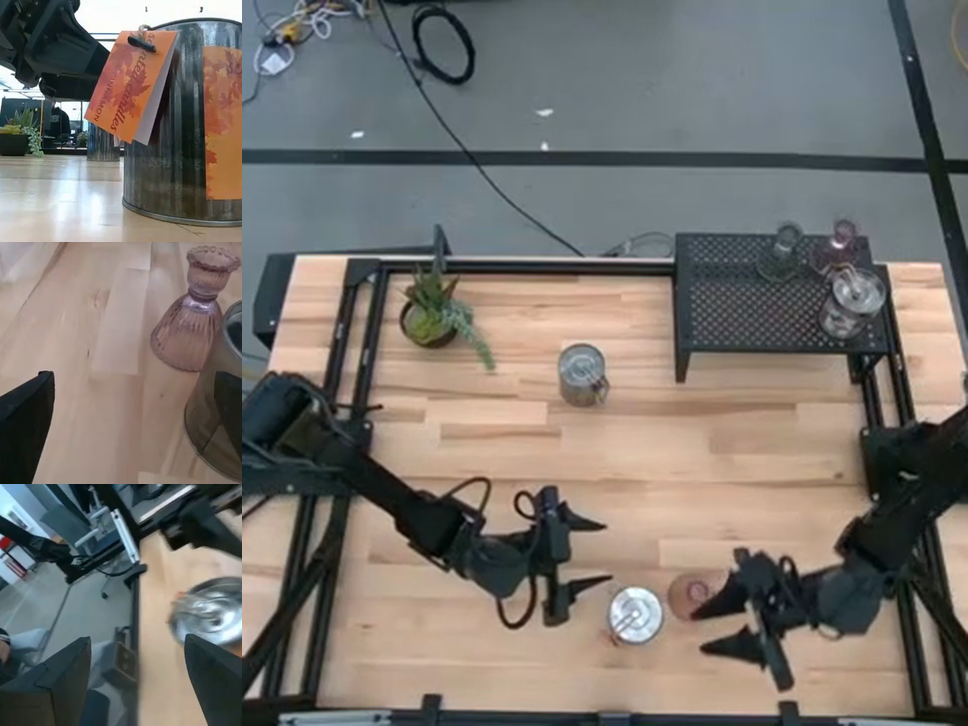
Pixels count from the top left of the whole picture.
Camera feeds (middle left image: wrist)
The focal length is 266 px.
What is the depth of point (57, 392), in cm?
21.0
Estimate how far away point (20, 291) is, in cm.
31.6
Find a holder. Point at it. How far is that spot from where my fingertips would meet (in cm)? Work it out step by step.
Where the fingertips would meet: pixel (138, 386), depth ~ 11.0 cm
Holder: pixel (193, 312), depth ~ 22.0 cm
Ahead = object depth - fingertip depth = 22.0 - 11.0 = 11.0 cm
Right of the fingertips ~ 5.6 cm
Down from the fingertips ~ -4.1 cm
Total distance = sqrt(ahead**2 + right**2 + down**2) = sqrt(11.0**2 + 5.6**2 + (-4.1)**2) = 13.0 cm
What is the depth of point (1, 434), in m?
0.065
